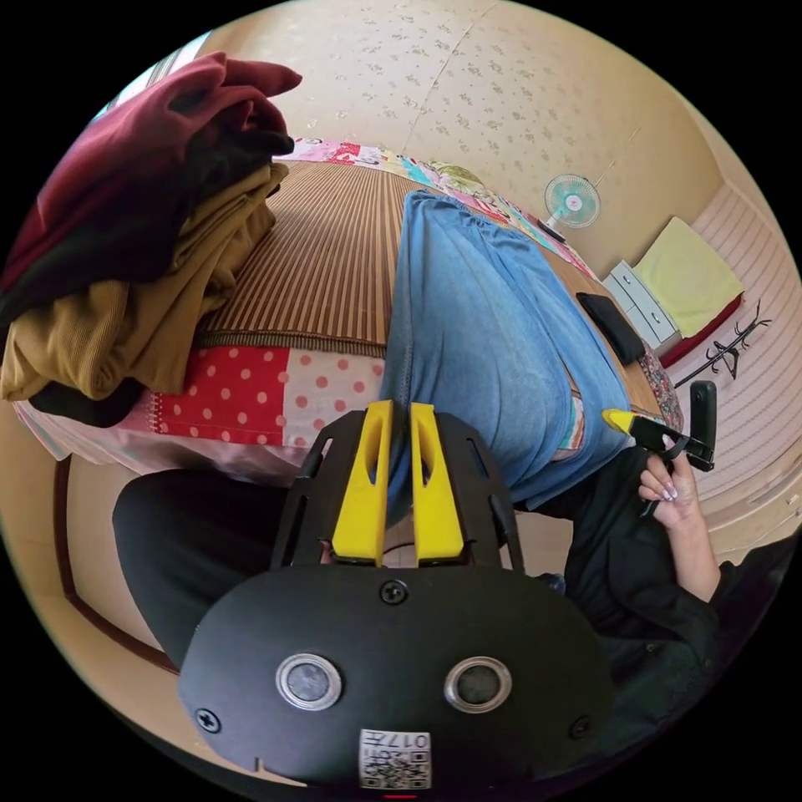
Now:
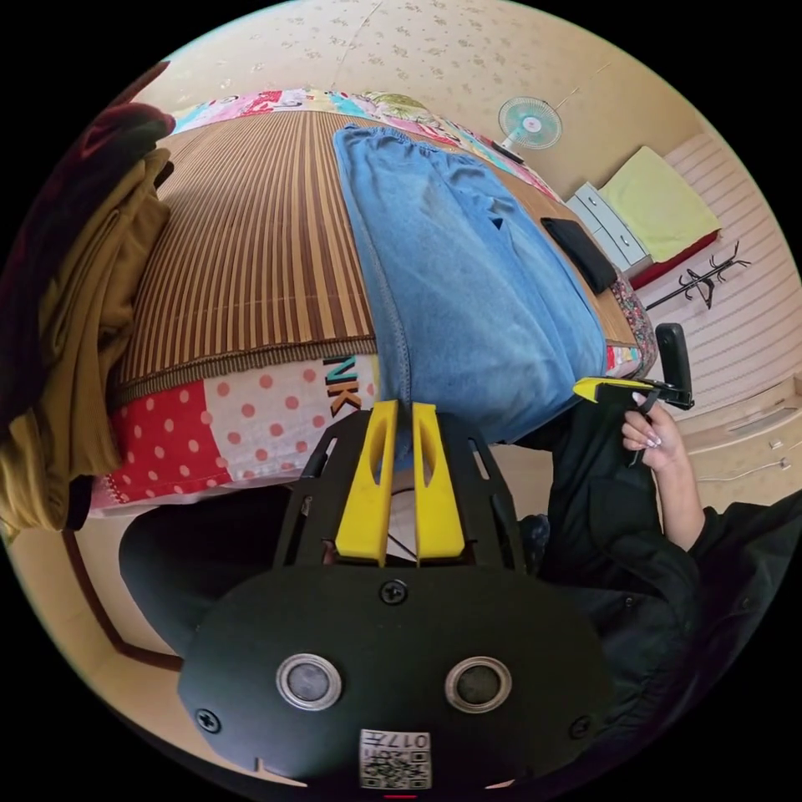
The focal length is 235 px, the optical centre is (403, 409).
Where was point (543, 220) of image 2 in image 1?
[578, 295]
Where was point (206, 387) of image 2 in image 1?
[287, 353]
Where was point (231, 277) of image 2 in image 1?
[324, 284]
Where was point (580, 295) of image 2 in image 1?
[607, 361]
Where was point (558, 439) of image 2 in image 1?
[580, 504]
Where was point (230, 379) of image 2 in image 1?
[310, 353]
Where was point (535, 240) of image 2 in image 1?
[568, 308]
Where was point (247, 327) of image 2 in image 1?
[332, 321]
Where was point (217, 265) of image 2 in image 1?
[312, 272]
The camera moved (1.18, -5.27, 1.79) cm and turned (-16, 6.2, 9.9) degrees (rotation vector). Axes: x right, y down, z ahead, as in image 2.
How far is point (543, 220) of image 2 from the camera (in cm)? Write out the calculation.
Same point in image 1: (578, 295)
Lens distortion: too large to triangulate
Estimated depth ≈ 45.4 cm
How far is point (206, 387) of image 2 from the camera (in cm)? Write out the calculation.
Same point in image 1: (287, 353)
Lens distortion: too large to triangulate
Estimated depth ≈ 11.7 cm
